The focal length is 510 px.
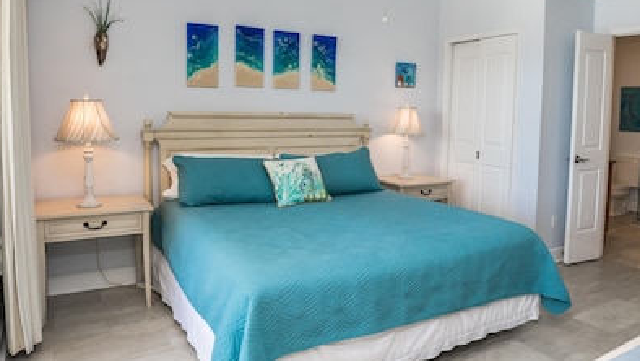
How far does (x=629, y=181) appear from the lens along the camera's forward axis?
6.68m

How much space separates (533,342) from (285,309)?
66.1 inches

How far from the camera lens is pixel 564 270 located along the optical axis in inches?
172

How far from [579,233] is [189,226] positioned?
3.45m

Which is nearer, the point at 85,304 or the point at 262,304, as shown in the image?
the point at 262,304

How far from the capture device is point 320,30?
456 centimetres

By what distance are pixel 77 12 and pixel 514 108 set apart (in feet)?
11.8

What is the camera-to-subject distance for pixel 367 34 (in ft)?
15.8

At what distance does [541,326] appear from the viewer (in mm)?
3202

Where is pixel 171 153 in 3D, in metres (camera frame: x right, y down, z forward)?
(-1.12, -0.21, 4.00)

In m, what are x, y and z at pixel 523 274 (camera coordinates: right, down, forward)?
(1.18, 0.54, 2.91)

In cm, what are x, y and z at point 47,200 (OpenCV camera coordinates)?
(-185, 14, 366)

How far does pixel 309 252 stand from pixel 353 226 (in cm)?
56

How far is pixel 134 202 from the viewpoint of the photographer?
11.8 ft

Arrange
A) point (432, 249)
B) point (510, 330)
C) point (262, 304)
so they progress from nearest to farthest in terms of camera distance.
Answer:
point (262, 304)
point (432, 249)
point (510, 330)

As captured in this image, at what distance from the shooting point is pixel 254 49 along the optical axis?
4252mm

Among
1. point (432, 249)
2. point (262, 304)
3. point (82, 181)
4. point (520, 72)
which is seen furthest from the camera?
point (520, 72)

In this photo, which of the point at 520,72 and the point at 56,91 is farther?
the point at 520,72

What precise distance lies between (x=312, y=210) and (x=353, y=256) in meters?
1.02

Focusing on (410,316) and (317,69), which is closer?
(410,316)

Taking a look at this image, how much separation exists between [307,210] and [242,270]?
122 cm

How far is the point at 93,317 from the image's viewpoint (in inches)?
133

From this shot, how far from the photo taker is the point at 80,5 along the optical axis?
12.0ft
